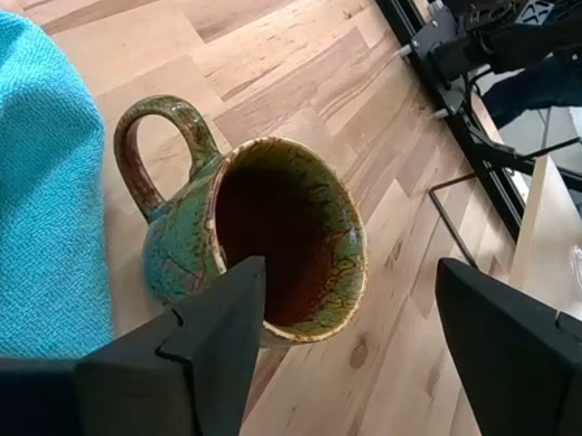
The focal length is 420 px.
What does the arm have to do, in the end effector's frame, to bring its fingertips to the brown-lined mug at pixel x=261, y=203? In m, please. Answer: 0.047 m to the left, 0.032 m down, 0.147 m forward.
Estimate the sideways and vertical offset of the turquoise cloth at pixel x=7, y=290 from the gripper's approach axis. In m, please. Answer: 0.157 m to the left, 0.049 m down.
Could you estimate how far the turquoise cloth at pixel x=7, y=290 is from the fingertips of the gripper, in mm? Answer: 180 mm.
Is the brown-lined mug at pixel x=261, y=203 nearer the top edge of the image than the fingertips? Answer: Yes.
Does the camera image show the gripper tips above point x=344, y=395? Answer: Yes.
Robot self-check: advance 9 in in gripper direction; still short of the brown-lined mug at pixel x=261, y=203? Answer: No.
